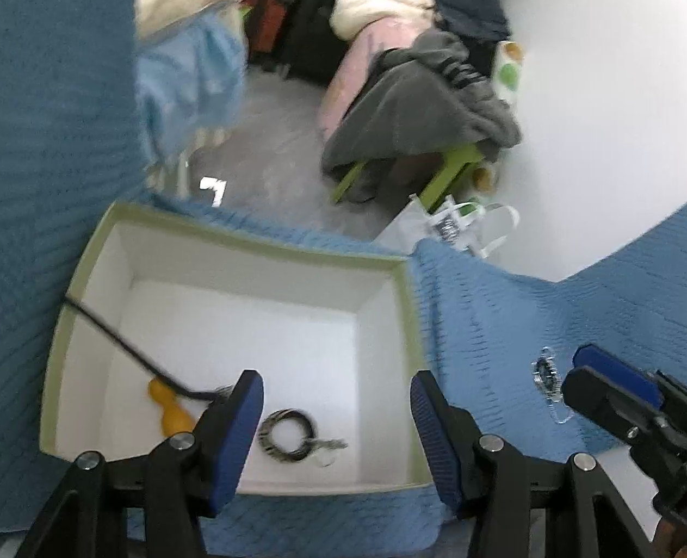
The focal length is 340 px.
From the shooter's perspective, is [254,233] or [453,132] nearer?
[254,233]

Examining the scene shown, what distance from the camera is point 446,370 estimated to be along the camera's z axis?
0.36m

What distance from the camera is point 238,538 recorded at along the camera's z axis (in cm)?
20.0

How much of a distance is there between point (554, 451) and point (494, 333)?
0.22 metres

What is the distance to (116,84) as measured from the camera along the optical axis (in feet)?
0.58

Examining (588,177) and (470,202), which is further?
(470,202)

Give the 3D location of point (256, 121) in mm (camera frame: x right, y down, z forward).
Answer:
(-324, -596, 1135)

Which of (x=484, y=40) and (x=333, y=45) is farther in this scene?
(x=333, y=45)

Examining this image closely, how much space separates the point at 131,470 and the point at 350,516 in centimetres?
25.5

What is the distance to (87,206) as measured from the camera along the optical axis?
0.19m

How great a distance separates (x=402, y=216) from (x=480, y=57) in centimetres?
66.3

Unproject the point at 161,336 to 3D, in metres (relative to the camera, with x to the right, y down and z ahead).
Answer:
(-0.162, 0.050, 0.264)

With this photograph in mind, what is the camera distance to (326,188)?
1074 mm

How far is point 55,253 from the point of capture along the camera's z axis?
156mm

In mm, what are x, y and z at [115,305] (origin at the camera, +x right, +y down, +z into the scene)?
(-192, 21, 234)

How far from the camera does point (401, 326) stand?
0.853ft

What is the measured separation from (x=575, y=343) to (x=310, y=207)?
80.4 centimetres

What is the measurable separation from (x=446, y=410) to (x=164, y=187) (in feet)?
2.07

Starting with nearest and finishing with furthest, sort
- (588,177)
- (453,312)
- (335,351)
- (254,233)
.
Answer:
(335,351)
(254,233)
(453,312)
(588,177)

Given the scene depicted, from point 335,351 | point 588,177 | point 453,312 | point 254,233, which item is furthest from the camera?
point 588,177

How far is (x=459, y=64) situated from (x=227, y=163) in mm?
737

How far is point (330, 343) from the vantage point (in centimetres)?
32.7

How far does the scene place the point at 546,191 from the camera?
2.476 ft
